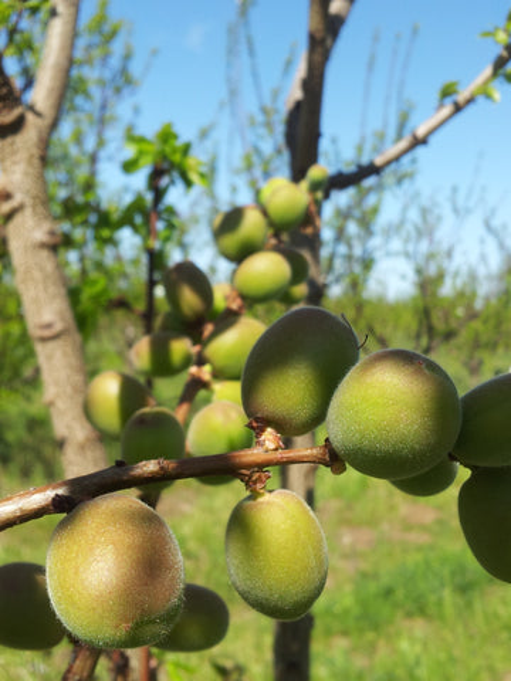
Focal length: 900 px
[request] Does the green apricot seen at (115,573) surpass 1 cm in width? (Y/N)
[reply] Y
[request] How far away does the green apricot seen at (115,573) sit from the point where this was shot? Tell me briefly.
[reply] The camera is 17.9 cm from the green apricot seen at (115,573).
